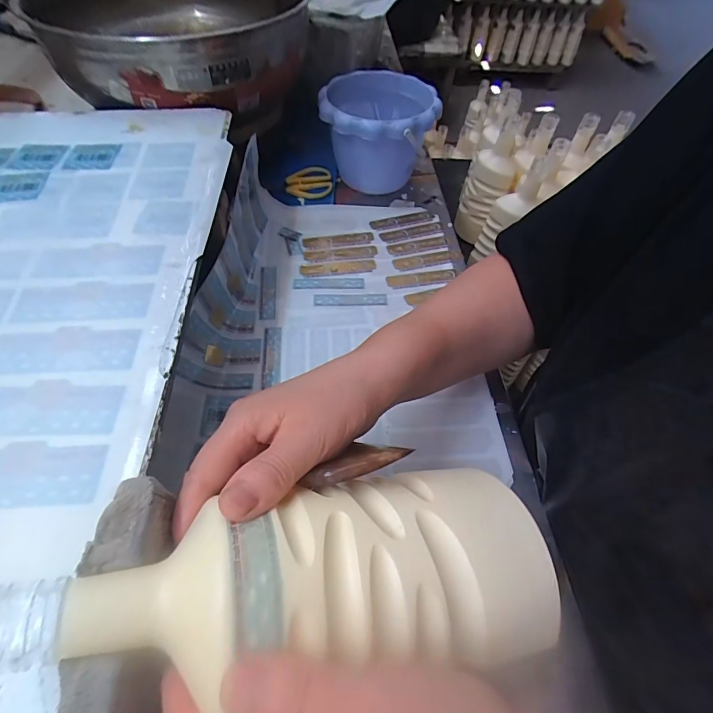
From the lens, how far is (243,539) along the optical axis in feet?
0.58

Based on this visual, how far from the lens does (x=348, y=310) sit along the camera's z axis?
1.521 feet

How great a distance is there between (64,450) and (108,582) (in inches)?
3.86

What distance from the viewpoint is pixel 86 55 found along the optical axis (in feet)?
1.35

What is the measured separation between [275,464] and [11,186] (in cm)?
37.7

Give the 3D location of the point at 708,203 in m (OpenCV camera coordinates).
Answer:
(0.166, -0.072, 0.195)

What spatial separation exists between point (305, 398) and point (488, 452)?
0.22m

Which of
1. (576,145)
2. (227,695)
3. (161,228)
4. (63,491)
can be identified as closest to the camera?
(227,695)

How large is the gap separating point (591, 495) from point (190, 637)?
228mm

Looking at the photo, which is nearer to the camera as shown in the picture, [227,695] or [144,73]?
[227,695]

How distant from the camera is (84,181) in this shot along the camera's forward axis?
37.4 centimetres

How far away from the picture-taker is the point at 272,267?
1.634 ft

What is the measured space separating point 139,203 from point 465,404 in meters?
0.34

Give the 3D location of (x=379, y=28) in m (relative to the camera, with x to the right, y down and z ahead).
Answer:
(0.035, -0.503, 0.636)

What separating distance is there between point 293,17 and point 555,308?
41.2cm

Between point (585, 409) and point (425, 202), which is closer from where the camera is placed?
point (585, 409)

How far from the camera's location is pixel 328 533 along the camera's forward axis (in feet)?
0.62

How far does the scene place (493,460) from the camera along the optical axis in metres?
0.37

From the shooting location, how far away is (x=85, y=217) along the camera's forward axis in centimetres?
34.7

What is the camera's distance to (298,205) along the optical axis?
0.56m

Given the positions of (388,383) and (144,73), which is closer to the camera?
(388,383)

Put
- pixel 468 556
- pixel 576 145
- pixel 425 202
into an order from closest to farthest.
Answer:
pixel 468 556
pixel 425 202
pixel 576 145

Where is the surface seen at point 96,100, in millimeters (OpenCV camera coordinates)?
(-289, -284, 461)
